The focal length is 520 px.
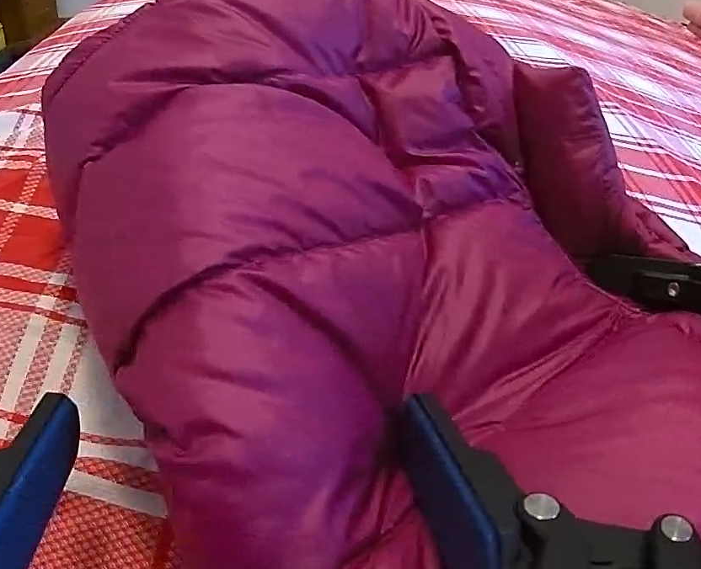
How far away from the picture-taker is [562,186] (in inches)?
7.12

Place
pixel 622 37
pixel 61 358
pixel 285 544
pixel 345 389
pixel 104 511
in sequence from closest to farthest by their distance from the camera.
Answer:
pixel 285 544
pixel 345 389
pixel 104 511
pixel 61 358
pixel 622 37

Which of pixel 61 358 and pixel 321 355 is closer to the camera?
pixel 321 355

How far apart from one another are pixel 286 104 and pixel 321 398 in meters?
0.08

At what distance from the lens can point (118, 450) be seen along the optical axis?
143 millimetres

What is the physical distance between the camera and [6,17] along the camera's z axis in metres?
1.47

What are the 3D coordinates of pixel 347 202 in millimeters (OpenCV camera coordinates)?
(0, -20, 128)

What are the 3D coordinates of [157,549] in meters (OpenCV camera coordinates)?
(-0.051, 0.077, 0.129)

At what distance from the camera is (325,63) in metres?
0.15

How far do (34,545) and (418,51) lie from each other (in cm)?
18.3

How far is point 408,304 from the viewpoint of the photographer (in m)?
0.13

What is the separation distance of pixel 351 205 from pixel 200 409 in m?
0.06

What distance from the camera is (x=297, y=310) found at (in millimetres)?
109

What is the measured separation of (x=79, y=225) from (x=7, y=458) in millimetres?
72

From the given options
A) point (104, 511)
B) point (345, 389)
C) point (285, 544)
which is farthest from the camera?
point (104, 511)

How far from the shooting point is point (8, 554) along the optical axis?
0.06 meters

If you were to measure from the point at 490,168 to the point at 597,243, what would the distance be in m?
0.05

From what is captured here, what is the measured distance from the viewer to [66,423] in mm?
93

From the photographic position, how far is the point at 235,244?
110 mm

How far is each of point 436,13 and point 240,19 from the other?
0.265 feet

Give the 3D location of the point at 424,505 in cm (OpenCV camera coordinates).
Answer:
(1.6, 4.2, 9.4)

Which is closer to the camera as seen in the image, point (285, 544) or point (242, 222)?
point (285, 544)

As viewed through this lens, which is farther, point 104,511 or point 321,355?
point 104,511
